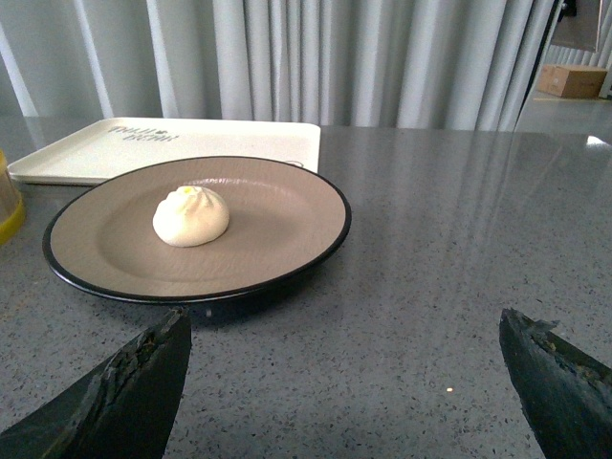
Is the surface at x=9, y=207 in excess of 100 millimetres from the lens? yes
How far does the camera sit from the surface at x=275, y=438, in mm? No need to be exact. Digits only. 192
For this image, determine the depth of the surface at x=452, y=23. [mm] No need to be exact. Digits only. 652
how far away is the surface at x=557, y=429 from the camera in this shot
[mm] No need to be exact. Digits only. 79
